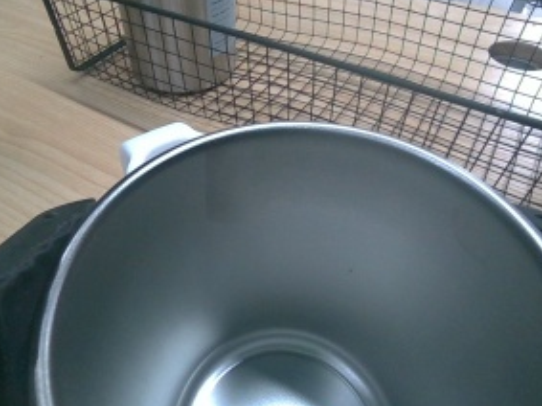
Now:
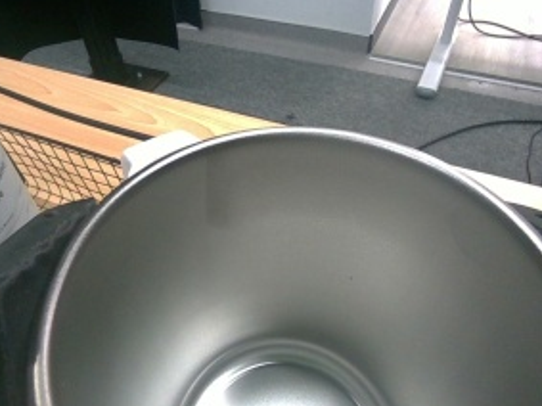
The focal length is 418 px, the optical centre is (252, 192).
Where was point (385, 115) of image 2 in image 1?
hidden
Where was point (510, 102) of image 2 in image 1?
out of view
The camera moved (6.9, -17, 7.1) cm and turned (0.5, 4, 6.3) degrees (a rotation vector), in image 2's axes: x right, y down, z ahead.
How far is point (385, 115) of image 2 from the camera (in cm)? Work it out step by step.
In image 1: hidden, so can't triangulate
Depth by eye ≈ 142.6 cm
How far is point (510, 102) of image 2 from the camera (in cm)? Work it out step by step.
In image 1: out of view, so can't triangulate
Depth by eye ≈ 144.1 cm
